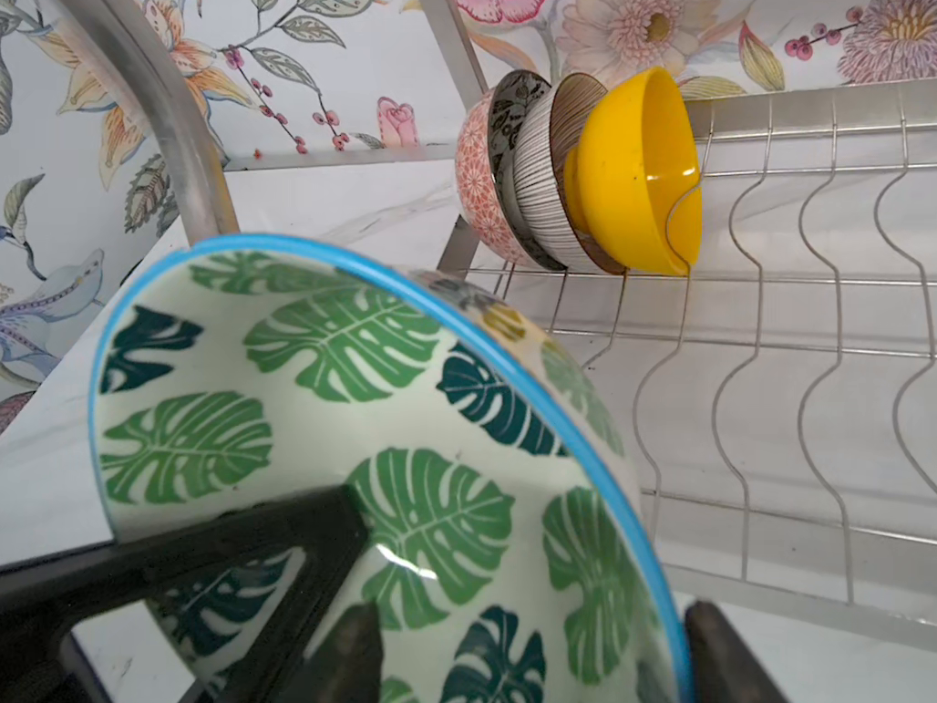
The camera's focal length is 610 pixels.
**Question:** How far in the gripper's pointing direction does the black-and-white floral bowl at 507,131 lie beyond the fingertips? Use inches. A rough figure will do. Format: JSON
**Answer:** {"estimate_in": 11}

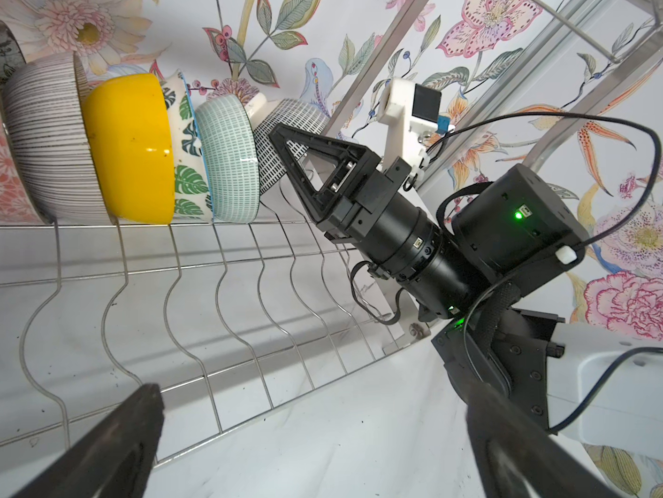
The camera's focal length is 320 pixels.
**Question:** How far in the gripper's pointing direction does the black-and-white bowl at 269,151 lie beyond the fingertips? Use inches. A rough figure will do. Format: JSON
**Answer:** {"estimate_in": 7}

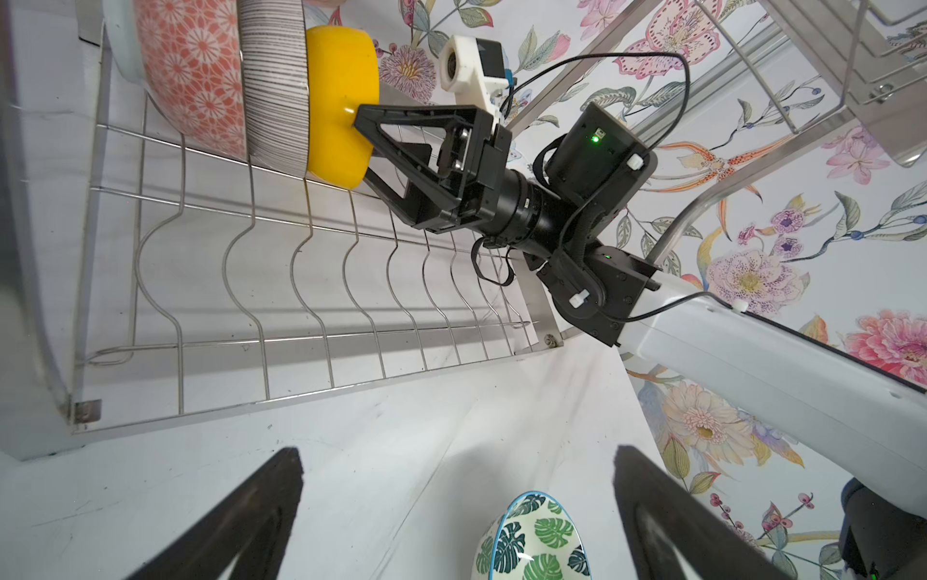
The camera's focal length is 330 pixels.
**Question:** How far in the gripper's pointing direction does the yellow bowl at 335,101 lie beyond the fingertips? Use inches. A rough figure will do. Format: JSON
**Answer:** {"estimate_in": 7}

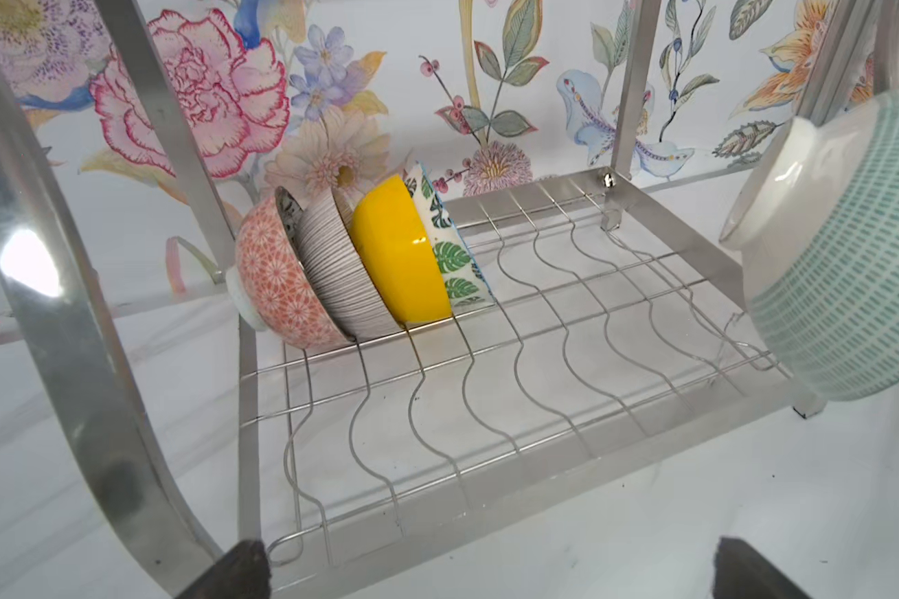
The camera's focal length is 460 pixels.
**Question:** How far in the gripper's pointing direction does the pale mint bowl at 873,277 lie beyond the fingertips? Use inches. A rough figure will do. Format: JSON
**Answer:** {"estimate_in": 2}

